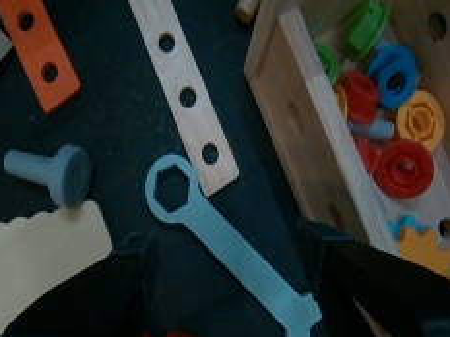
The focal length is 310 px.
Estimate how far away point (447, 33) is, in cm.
18.1
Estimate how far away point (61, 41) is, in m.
0.225
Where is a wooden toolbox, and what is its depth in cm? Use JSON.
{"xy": [293, 90], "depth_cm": 17.0}
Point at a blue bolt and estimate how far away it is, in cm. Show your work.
Position in the image: (47, 173)
Edge pixels: (10, 176), (90, 176)
Apparent size = 90 − 10 = 80 px
Actual size ≈ 5.4 cm
Depth = focal length × actual size ÷ apparent size = 310 × 5.4 ÷ 80 = 20.9 cm
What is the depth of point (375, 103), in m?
0.190
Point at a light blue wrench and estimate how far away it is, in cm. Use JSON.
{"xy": [235, 256], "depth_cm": 21.1}
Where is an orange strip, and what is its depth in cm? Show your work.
Position in the image: (33, 35)
Edge pixels: (9, 34), (48, 16)
Apparent size = √((48 − 9)² + (34 − 16)²) = 43 px
Actual size ≈ 3.0 cm
Depth = focal length × actual size ÷ apparent size = 310 × 3.0 ÷ 43 = 21.6 cm
